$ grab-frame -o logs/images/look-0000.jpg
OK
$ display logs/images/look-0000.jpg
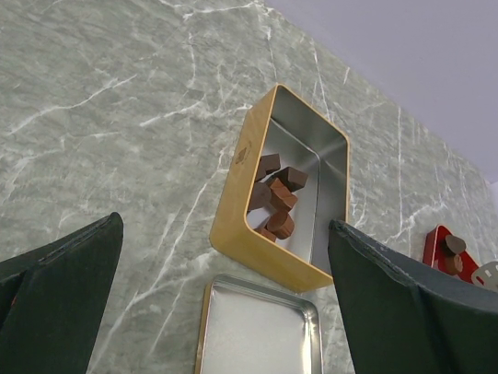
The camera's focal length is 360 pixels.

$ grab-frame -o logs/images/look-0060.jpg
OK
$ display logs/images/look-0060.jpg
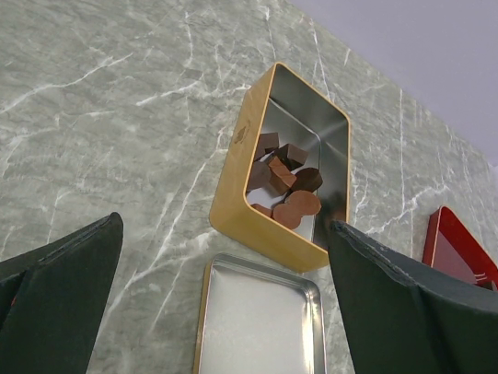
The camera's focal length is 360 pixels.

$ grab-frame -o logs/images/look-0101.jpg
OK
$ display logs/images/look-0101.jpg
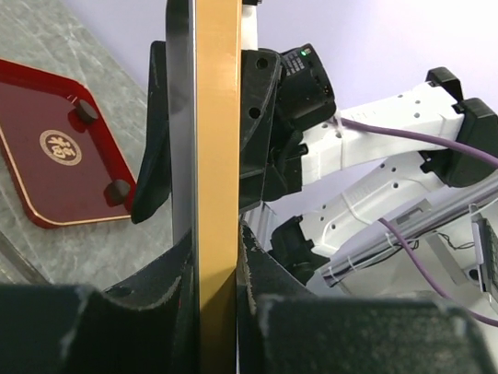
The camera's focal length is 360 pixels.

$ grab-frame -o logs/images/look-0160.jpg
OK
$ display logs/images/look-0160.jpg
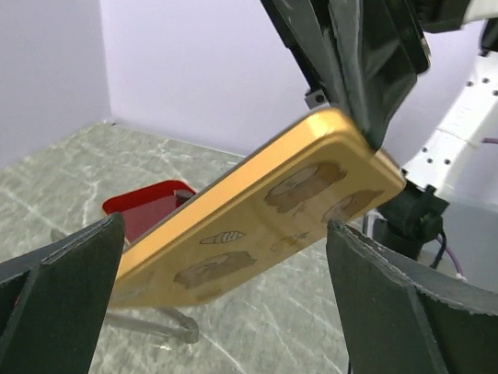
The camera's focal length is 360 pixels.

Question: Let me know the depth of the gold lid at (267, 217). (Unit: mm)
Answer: 187 millimetres

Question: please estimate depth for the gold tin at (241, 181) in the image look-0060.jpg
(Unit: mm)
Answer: 285 millimetres

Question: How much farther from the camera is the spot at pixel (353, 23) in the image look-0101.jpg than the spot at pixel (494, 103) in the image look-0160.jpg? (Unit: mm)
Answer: 227 millimetres

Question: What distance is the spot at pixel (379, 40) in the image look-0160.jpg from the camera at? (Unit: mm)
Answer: 188 millimetres

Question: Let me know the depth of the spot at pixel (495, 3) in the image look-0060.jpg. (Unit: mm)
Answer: 563 millimetres

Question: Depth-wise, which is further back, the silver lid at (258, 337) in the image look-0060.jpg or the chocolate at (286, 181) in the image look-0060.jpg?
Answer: the chocolate

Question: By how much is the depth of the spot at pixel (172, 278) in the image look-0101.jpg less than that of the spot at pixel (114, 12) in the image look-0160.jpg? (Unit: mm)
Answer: 767 millimetres

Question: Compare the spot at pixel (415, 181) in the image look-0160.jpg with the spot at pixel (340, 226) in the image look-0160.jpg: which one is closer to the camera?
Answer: the spot at pixel (340, 226) in the image look-0160.jpg

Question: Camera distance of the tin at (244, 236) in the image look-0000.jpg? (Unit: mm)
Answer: 284 millimetres

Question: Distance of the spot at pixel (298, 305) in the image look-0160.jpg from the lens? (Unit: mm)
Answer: 503 millimetres

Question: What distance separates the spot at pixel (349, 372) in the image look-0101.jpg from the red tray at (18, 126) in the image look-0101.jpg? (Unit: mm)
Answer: 488 millimetres

